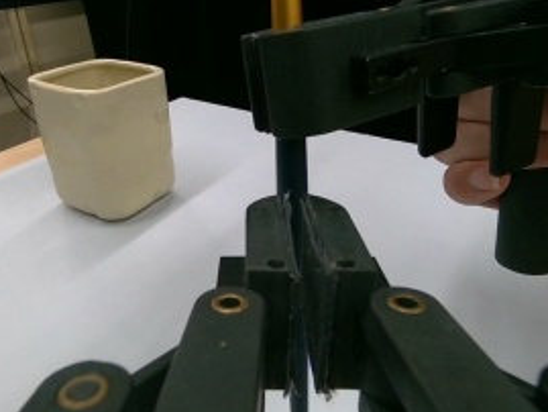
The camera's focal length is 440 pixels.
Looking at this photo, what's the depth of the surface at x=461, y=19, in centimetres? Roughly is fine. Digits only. 10
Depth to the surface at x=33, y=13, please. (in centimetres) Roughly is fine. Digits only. 137
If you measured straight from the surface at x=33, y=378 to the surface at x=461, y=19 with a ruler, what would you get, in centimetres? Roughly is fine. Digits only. 24
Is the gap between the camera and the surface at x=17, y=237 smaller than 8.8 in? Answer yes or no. No.
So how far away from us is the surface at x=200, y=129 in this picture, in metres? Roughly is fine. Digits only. 0.52
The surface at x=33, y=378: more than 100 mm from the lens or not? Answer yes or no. Yes.
